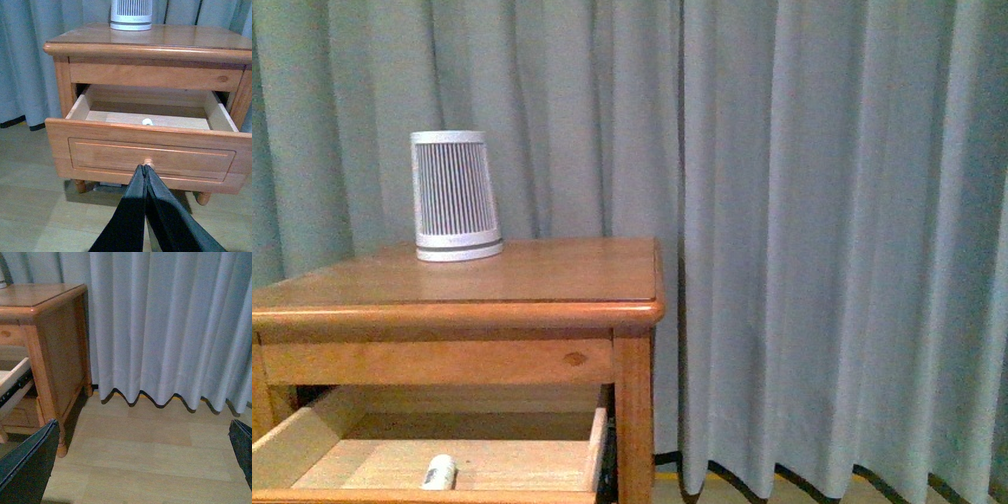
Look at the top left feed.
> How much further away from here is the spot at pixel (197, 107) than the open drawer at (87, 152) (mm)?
~247 mm
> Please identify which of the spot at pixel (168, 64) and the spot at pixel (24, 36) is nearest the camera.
the spot at pixel (168, 64)
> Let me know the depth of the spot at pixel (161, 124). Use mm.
~557 mm
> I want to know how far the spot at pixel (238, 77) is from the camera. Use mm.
~449 mm
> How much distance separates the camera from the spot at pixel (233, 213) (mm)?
~664 mm
